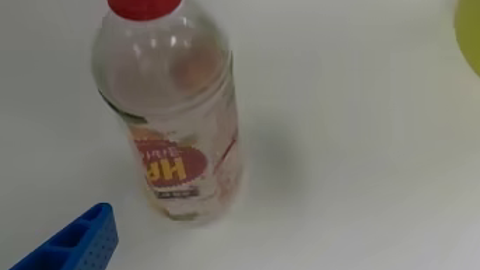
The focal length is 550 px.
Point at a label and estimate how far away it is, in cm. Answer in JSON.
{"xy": [172, 165], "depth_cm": 30.6}
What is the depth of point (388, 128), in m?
0.430
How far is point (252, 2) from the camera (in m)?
0.498
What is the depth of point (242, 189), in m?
0.388
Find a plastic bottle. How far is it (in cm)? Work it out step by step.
Location: (170, 86)
Opposite edges: (111, 107), (228, 48)
Size in the image = sqrt((228 - 111)**2 + (107 - 48)**2) = 131 px
Actual size ~ 6.1 cm
Distance from the camera = focal length * actual size / size in the image = 550 * 6.1 / 131 = 25.6 cm
